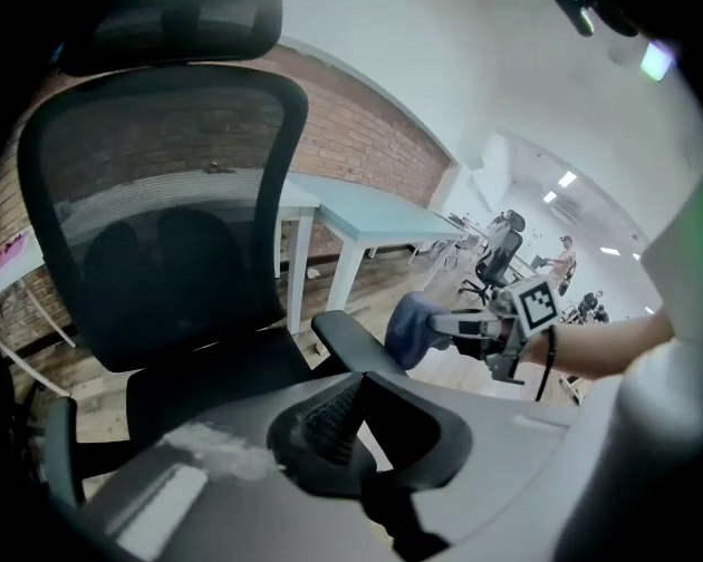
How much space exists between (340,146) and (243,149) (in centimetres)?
103.4

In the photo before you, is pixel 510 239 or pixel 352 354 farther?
pixel 510 239

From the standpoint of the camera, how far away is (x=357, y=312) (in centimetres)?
122.6

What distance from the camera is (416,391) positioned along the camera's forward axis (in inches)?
2.90

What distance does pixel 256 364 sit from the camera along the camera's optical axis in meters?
0.350

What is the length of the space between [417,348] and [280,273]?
4.102 ft

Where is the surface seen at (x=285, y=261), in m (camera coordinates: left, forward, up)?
(0.515, 1.263, 0.154)

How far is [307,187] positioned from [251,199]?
1.594 ft

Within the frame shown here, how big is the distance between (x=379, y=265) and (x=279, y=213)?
1483mm

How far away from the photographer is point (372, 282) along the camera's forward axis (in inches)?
61.82

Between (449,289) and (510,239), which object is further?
(449,289)

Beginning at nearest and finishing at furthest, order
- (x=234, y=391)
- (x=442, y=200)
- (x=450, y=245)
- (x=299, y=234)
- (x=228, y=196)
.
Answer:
(x=228, y=196)
(x=234, y=391)
(x=299, y=234)
(x=450, y=245)
(x=442, y=200)

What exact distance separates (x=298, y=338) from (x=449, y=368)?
1.099m

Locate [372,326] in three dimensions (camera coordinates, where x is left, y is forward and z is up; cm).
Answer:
(-14.7, 116.6, -32.3)

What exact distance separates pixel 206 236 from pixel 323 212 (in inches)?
14.37

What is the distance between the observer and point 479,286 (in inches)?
89.83

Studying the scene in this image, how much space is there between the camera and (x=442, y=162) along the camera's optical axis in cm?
165.1

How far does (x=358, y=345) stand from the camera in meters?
0.270

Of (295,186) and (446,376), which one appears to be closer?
(295,186)

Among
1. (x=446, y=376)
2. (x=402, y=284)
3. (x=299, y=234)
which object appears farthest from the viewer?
(x=402, y=284)

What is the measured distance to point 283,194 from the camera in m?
0.466

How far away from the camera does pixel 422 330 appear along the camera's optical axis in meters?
0.243

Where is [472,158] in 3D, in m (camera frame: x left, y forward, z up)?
(-1.479, 1.565, 1.554)
